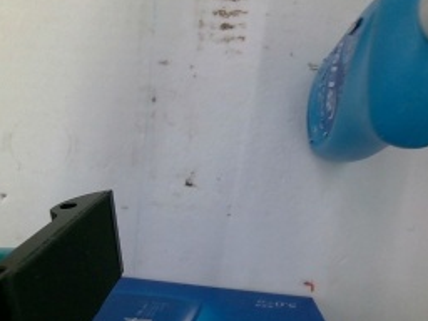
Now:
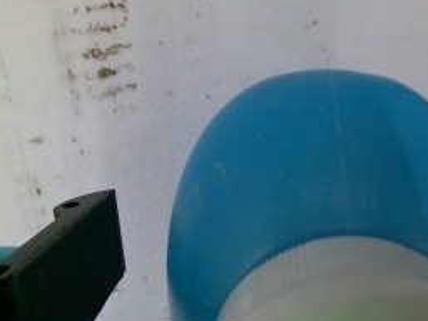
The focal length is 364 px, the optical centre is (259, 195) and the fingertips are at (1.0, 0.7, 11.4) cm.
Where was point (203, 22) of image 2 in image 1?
[296, 7]
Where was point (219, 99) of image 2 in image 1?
[299, 58]
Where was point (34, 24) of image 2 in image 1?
out of view
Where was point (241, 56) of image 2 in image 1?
[318, 33]
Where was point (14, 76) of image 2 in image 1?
[160, 16]
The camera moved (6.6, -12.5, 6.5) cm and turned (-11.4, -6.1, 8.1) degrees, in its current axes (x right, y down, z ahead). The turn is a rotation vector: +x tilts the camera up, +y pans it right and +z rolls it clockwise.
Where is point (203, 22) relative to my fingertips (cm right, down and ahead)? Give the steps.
Match in image 1: (296, 7)
Lens distortion: small
Without the rotation = (296, 7) rotated by (11.4, 6.1, -8.1) degrees = (307, -107)
Disparity in y = -107 - 22 = -129 px
Pixels from centre = -107 - 195 = -302 px
Depth = (focal length * move down - pixels from centre * move ahead) / disparity = (364 * (-12.5) - (-302) * 6.5) / (-129) = (-4550 - (-1963)) / (-129) = -2587 / (-129) = 20.1 cm
Right of the camera = (x - centre x) * depth / focal length = (203 - 259) * 20.1 / 364 = -3.1 cm
Down from the camera = (y - centre y) * depth / focal length = (22 - 195) * 20.1 / 364 = -9.6 cm
Offset = (right, down, depth) - fingertips = (-3.1, -9.6, 20.1) - (1.0, 0.7, 11.4) = (-4.1, -10.3, 8.7) cm
Would the fingertips close on that exact spot? no
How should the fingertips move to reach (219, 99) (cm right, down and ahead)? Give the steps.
Match in image 1: (299, 58)
Lens distortion: small
Without the rotation = (299, 58) rotated by (11.4, 6.1, -8.1) degrees = (317, -44)
Disparity in y = -44 - 99 = -143 px
Pixels from centre = -44 - 195 = -239 px
Depth = (focal length * move down - pixels from centre * move ahead) / disparity = (364 * (-12.5) - (-239) * 6.5) / (-143) = (-4550 - (-1553.5)) / (-143) = -2996.5 / (-143) = 21.0 cm
Right of the camera = (x - centre x) * depth / focal length = (219 - 259) * 21.0 / 364 = -2.3 cm
Down from the camera = (y - centre y) * depth / focal length = (99 - 195) * 21.0 / 364 = -5.5 cm
Offset = (right, down, depth) - fingertips = (-2.3, -5.5, 21.0) - (1.0, 0.7, 11.4) = (-3.3, -6.2, 9.6) cm
Would the fingertips close on that exact spot? no
